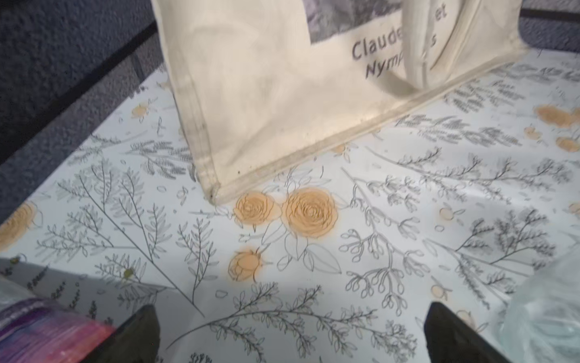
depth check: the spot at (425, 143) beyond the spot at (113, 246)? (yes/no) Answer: yes
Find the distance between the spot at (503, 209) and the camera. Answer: roughly 19.9cm
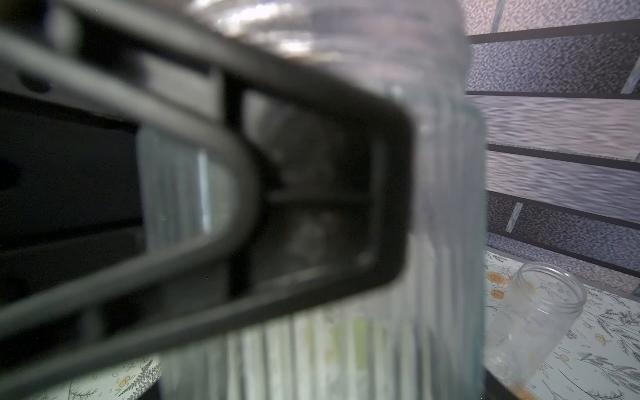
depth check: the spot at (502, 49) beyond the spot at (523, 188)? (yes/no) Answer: no
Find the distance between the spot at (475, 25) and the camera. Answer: roughly 40.8cm
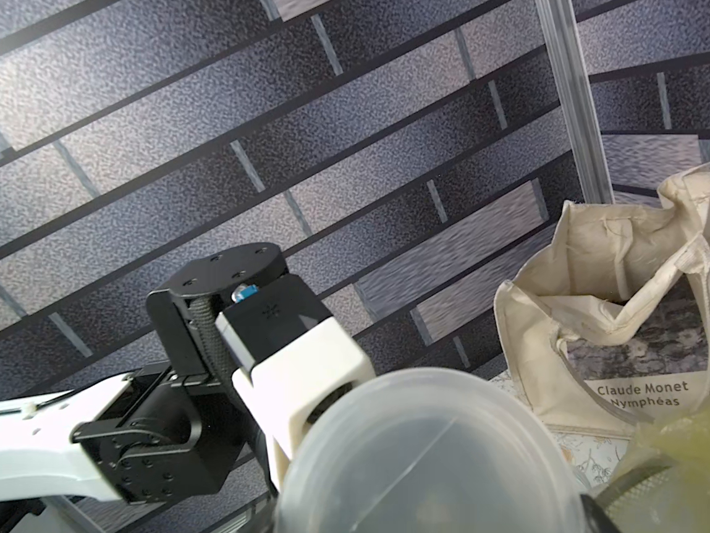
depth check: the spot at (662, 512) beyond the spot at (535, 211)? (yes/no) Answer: no
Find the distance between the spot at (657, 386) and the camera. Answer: roughly 46.0cm
